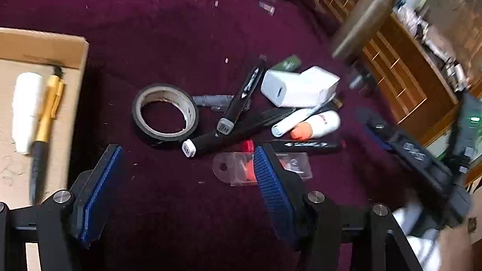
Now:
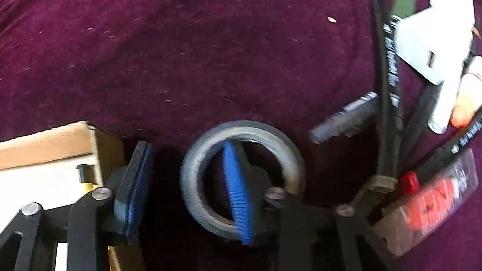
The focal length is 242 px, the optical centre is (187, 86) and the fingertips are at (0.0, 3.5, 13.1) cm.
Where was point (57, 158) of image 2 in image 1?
[40, 61]
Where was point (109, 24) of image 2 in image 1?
[101, 11]
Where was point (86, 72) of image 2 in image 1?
[78, 28]
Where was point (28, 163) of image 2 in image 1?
[13, 59]
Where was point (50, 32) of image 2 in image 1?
out of view
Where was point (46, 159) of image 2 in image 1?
[32, 59]
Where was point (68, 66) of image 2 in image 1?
[65, 20]
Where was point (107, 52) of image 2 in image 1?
[95, 23]
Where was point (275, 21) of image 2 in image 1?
[195, 48]
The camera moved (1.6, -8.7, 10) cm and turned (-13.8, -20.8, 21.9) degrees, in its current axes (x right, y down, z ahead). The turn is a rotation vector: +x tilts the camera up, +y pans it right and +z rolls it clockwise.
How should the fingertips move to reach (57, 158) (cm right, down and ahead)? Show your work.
In image 1: (40, 61)
Lens distortion: significant, but it mostly cancels in the depth
With the camera's turn undone = (40, 61) rotated by (13.8, 20.8, -21.9) degrees = (129, 44)
Disparity in y = 44 − 158 = -114 px
Pixels from centre = 44 − 86 = -42 px
Depth = (focal length × move down − pixels from centre × move ahead) / disparity = (242 × (-8.7) − (-42) × 10) / (-114) = (-2105.4 − (-420)) / (-114) = -1685.4 / (-114) = 14.8 cm
Right of the camera ≈ -9.2 cm
Down from the camera ≈ 5.1 cm
Offset = (right, down, depth) − fingertips = (-9.2, 5.1, 14.8) − (0.0, 3.5, 13.1) = (-9.2, 1.6, 1.7) cm
Between the fingers? no
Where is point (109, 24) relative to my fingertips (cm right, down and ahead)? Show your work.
In image 1: (101, 11)
Lens distortion: small
With the camera's turn undone = (101, 11) rotated by (13.8, 20.8, -21.9) degrees = (154, -26)
Disparity in y = -26 − 24 = -50 px
Pixels from centre = -26 − 86 = -112 px
Depth = (focal length × move down − pixels from centre × move ahead) / disparity = (242 × (-8.7) − (-112) × 10) / (-50) = (-2105.4 − (-1120)) / (-50) = -985.4 / (-50) = 19.7 cm
Right of the camera ≈ -6.8 cm
Down from the camera ≈ -5.4 cm
Offset = (right, down, depth) − fingertips = (-6.8, -5.4, 19.7) − (0.0, 3.5, 13.1) = (-6.8, -8.9, 6.6) cm
Between the fingers? no
